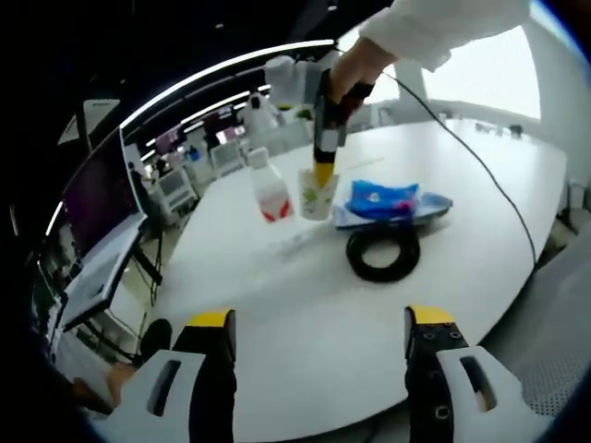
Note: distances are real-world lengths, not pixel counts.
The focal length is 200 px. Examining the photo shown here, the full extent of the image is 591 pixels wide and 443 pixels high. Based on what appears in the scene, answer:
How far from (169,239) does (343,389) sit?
3.33 meters

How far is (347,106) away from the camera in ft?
0.80

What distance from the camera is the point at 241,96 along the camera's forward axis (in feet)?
14.23

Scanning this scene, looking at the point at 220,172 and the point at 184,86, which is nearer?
the point at 220,172

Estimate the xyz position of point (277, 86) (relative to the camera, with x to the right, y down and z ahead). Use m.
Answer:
(-0.047, -0.177, 0.196)

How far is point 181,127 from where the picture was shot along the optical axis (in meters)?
2.52

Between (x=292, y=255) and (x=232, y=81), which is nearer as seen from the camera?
(x=292, y=255)

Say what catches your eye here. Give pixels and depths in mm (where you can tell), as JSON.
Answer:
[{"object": "blue packet", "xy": [382, 198], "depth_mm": 347}, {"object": "red label", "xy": [272, 205], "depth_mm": 296}, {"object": "white tabletop", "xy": [305, 341], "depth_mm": 200}, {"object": "cup", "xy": [316, 191], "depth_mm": 310}, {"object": "black ring", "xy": [382, 251]}]

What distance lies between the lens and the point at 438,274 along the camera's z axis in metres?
0.22

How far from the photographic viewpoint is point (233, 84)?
394.9 centimetres

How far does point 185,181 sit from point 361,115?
118.09 inches

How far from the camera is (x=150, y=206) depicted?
242.7 cm

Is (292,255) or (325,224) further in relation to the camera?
(325,224)

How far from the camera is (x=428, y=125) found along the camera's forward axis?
1.08m

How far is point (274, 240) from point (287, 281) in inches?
4.83

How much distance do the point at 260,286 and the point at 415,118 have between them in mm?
3338

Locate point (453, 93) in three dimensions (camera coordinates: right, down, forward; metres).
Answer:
(1.823, -1.756, 1.625)

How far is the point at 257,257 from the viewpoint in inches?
13.85
